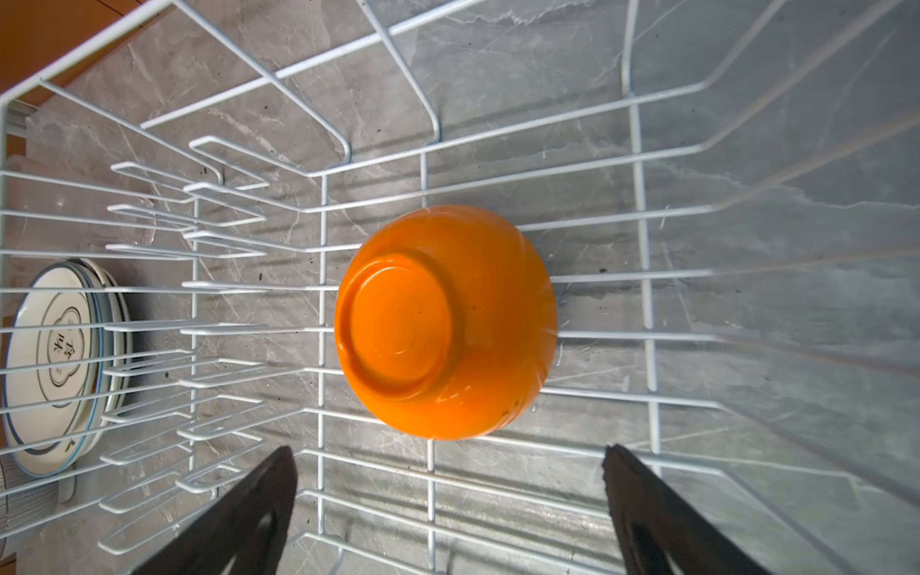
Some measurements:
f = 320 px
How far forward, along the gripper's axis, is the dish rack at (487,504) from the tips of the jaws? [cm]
roughly 5.4 cm
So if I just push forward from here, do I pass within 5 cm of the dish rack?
no
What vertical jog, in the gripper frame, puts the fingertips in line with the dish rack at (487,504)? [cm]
11.3 cm down
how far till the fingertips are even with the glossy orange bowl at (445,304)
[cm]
roughly 4.2 cm
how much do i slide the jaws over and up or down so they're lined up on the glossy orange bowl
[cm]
0.0 cm right / 2.5 cm up
